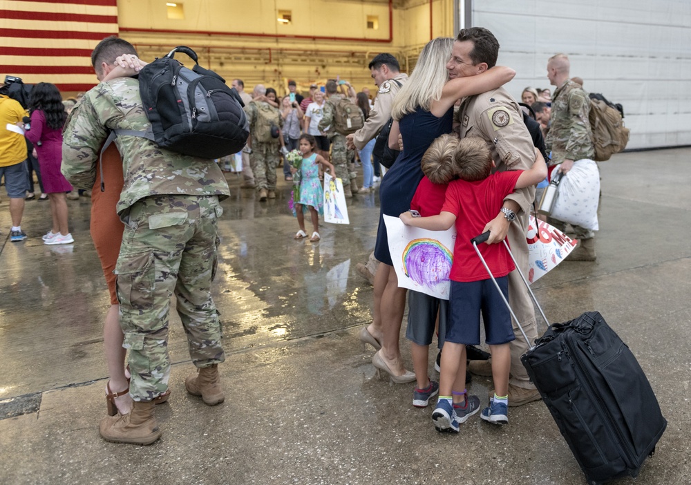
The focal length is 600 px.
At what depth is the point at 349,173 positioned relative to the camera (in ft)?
32.6

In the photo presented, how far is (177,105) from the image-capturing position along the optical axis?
2.48 metres

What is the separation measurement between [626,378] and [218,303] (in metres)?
3.17

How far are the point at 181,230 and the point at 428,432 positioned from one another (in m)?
1.47

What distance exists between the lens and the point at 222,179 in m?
2.89

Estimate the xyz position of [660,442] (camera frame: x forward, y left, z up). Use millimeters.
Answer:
(2623, -1390, -881)

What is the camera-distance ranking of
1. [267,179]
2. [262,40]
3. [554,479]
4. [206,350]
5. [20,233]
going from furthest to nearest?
[262,40] → [267,179] → [20,233] → [206,350] → [554,479]

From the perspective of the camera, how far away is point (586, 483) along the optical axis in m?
2.40

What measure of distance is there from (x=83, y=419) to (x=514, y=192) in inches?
93.7

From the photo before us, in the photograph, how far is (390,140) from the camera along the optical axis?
10.9ft

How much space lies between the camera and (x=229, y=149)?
2.69 m

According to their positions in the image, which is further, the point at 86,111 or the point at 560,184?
the point at 560,184

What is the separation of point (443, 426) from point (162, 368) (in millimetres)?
1319

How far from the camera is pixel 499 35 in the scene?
475 inches

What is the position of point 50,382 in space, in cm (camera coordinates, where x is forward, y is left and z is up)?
(338, 168, -80)

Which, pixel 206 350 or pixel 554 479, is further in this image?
pixel 206 350

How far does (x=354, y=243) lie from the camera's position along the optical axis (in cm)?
650

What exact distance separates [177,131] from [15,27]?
46.6ft

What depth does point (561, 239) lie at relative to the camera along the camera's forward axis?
326 cm

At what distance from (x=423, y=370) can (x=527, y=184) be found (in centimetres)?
105

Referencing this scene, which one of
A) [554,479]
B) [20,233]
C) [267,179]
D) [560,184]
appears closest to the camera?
[554,479]

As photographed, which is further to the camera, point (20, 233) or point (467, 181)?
point (20, 233)

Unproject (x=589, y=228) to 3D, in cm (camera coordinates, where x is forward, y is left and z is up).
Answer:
(541, -222, 13)
